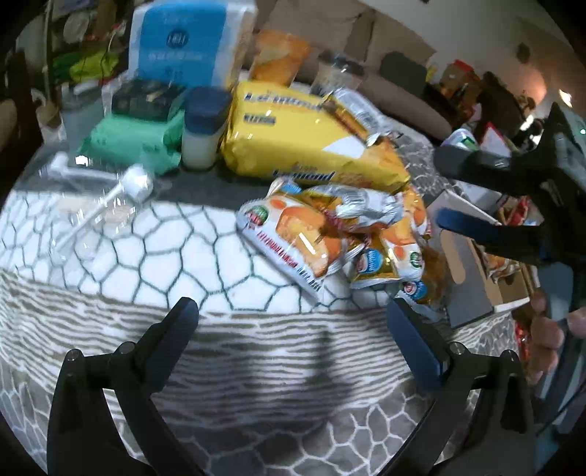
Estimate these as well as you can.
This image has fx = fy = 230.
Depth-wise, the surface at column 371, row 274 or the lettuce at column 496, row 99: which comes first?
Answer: I'd need a view that shows the lettuce, and this one doesn't.
At what distance from the camera does the surface at column 182, row 112 appear?
Answer: Estimated at 19.8 cm.
Distance between the worktop at column 146, row 256 and the surface at column 332, row 393 please
Answer: About 18.0 cm apart.
